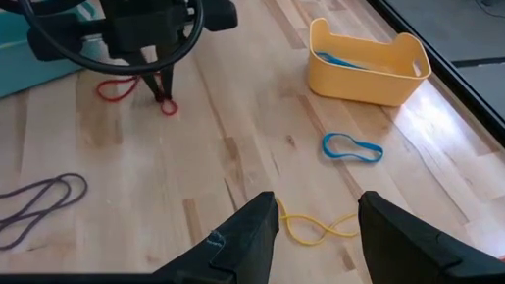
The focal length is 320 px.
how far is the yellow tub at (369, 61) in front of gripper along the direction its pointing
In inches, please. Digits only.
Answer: 15.5
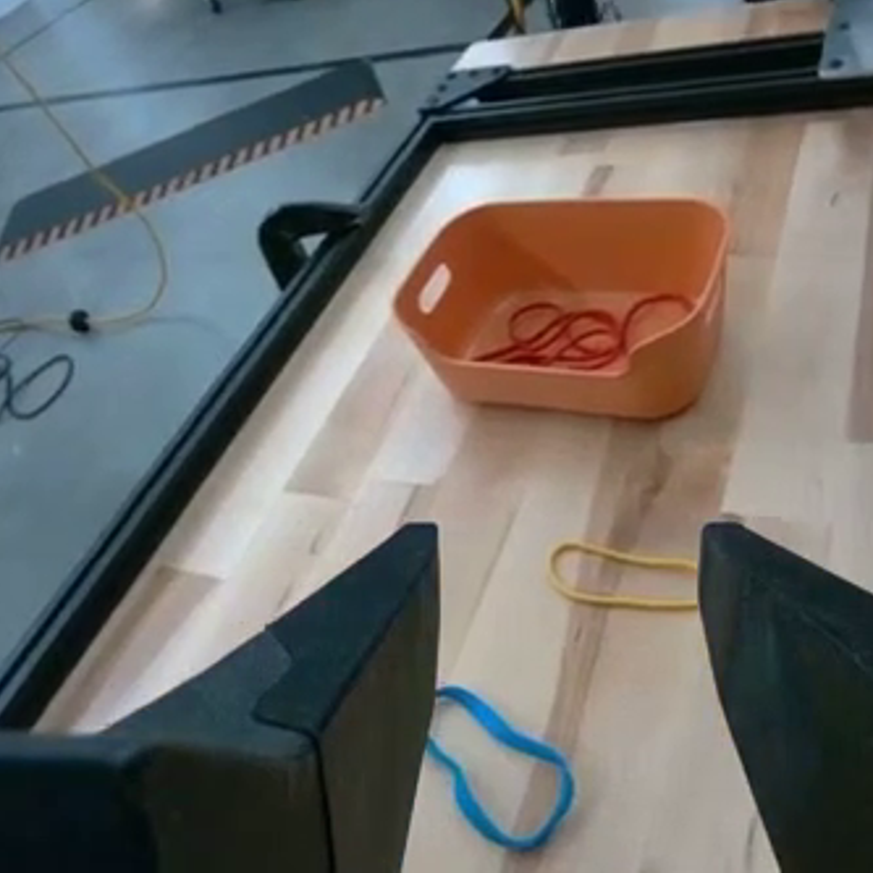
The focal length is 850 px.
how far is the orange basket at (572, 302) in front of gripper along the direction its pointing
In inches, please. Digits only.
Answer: 14.3
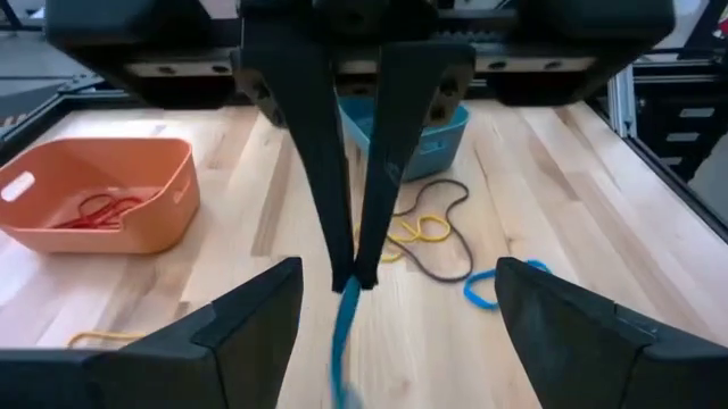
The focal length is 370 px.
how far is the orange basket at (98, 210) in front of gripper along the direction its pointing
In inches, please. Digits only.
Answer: 9.0
